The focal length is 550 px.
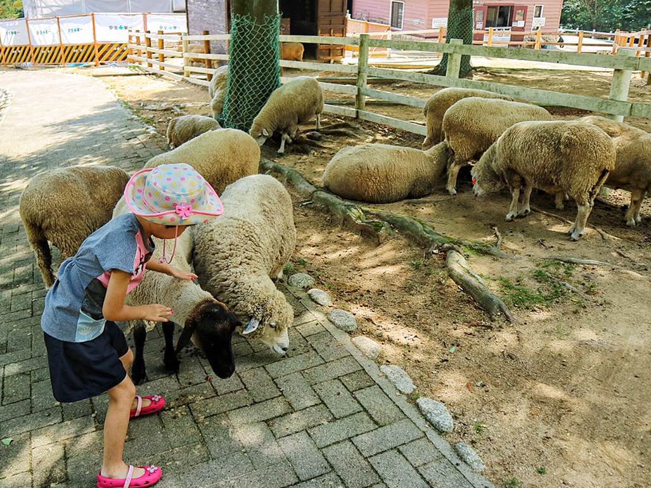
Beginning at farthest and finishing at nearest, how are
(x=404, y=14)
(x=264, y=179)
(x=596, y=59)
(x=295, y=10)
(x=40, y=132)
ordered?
(x=404, y=14)
(x=295, y=10)
(x=40, y=132)
(x=596, y=59)
(x=264, y=179)

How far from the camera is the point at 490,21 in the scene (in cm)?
3237

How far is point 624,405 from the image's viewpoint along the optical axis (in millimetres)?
3212

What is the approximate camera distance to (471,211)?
637 cm

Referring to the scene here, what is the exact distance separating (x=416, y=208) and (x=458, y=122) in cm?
132

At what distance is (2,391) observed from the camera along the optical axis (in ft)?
11.5

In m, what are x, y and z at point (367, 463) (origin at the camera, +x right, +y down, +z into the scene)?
(0.22, 1.13, 2.87)

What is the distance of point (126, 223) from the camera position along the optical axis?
2.67m

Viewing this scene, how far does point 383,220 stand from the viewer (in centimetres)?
574

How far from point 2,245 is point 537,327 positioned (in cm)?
535

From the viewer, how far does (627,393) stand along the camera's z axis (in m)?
3.29

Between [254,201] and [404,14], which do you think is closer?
[254,201]

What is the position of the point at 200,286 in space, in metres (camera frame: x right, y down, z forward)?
(-0.88, 0.30, 3.97)

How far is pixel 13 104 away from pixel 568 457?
658 inches

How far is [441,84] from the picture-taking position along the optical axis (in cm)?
840

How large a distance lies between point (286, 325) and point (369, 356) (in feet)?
1.98

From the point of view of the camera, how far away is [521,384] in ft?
11.3

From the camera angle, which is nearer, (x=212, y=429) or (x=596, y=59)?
(x=212, y=429)

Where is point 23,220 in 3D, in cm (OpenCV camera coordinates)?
(-243, -19, 453)

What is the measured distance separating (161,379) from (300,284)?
154cm

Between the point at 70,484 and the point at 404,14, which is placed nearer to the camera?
the point at 70,484

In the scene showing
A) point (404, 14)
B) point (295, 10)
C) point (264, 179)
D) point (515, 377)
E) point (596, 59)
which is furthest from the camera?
point (404, 14)

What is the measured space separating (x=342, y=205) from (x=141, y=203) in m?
3.68
